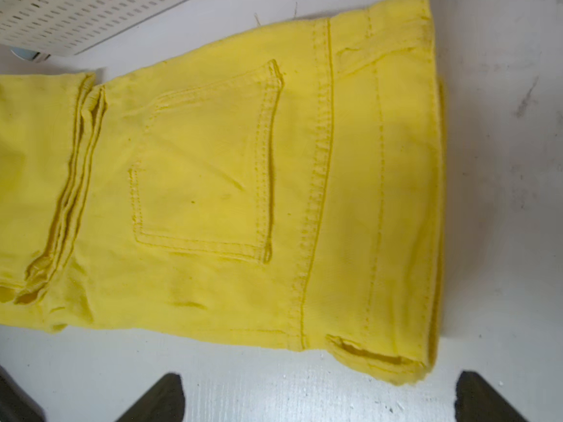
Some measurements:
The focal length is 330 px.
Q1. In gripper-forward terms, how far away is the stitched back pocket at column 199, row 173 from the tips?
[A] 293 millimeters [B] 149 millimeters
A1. [B]

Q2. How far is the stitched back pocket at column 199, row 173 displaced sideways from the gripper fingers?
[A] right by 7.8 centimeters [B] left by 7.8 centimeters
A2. [B]

